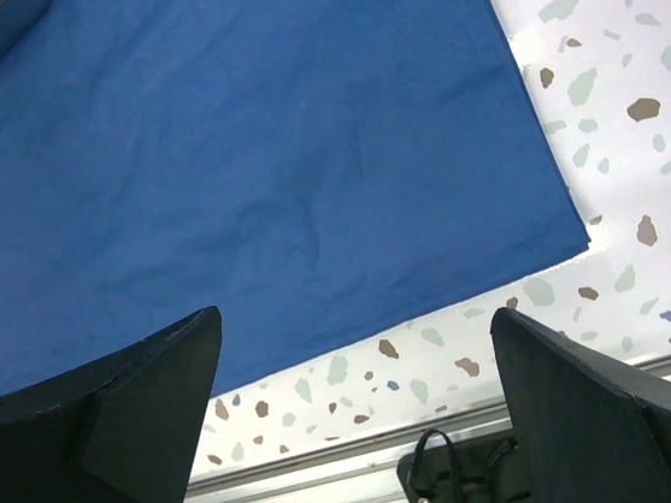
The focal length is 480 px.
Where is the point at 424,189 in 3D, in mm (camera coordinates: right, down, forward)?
(64, -44, 338)

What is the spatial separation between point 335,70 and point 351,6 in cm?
4.3

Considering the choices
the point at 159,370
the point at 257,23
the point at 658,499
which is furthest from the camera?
the point at 257,23

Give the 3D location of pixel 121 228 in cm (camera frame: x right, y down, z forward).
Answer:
(-18.0, -2.0, 40.7)

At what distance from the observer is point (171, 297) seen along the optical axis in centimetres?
40.8

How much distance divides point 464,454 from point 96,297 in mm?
340

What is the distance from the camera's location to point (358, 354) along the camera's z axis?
0.379 metres

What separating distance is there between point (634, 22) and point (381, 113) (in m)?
0.169

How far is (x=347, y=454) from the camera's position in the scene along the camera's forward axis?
15.63 inches

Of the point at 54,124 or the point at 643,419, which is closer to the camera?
the point at 643,419

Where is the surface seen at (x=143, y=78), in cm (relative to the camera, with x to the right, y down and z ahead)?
(-14.8, -13.4, 37.6)

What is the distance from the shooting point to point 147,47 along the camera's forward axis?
37.0 centimetres

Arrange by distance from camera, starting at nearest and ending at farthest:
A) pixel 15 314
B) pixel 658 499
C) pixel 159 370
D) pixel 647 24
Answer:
pixel 658 499 < pixel 159 370 < pixel 647 24 < pixel 15 314

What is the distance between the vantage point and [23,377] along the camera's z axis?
46.9 cm

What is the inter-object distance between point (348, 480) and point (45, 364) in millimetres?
307

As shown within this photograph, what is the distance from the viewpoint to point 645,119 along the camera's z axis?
0.973ft

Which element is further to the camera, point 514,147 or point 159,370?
point 514,147

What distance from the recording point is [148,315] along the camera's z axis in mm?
418

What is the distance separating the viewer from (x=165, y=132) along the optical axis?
0.380 metres

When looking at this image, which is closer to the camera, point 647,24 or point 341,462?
point 647,24

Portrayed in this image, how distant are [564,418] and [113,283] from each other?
404mm

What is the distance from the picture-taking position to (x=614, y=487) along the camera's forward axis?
0.247 ft

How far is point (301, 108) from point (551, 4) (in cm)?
17.9
